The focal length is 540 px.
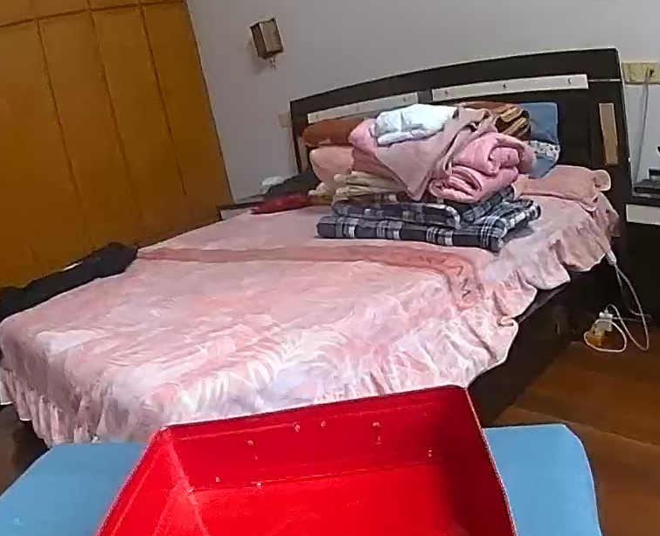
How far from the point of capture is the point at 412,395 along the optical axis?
39.0 centimetres

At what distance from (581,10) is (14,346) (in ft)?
8.12

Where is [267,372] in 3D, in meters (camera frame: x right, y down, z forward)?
(-0.098, 0.161, 0.821)

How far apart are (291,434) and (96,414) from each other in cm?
63.3

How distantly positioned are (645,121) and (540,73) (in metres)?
0.49

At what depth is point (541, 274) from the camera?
146.9cm

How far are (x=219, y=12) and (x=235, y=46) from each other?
0.31m

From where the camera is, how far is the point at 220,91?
12.153 feet

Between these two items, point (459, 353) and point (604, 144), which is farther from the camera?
point (604, 144)

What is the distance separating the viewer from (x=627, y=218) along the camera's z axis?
5.639 ft

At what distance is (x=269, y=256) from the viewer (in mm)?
1539

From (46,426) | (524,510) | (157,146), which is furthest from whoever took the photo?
(157,146)

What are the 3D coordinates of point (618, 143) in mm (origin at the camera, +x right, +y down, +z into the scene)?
(1173, -572, 1958)

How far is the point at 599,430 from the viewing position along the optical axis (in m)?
1.21

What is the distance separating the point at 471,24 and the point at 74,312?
2.10 meters

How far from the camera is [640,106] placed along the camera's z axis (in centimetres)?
189.6

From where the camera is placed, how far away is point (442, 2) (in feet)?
7.78

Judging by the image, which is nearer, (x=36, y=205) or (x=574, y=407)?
(x=574, y=407)

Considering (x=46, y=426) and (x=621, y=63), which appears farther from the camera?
(x=621, y=63)

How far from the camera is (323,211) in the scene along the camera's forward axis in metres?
2.31

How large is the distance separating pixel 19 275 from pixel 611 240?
3071mm

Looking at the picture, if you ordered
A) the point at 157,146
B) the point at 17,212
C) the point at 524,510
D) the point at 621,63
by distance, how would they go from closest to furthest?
the point at 524,510
the point at 621,63
the point at 17,212
the point at 157,146

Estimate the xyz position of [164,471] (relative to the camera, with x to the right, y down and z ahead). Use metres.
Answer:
(-0.131, 0.158, 0.389)
